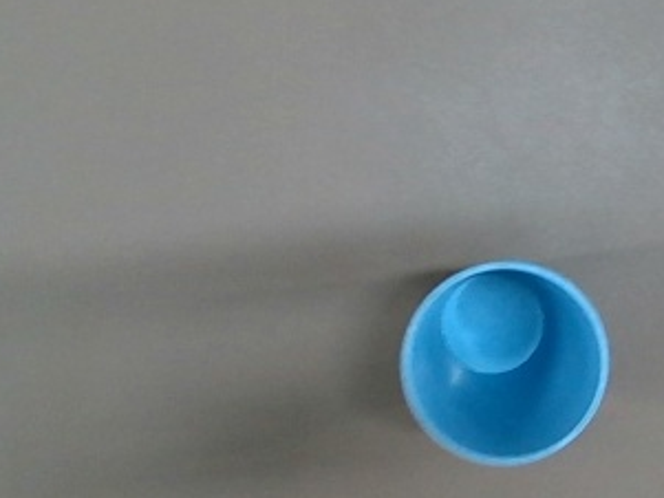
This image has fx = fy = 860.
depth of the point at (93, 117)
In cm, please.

about 46.5 cm

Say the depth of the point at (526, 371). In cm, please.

about 43.6 cm

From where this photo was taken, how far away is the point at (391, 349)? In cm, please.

about 45.6 cm

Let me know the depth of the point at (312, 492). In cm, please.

about 46.7 cm

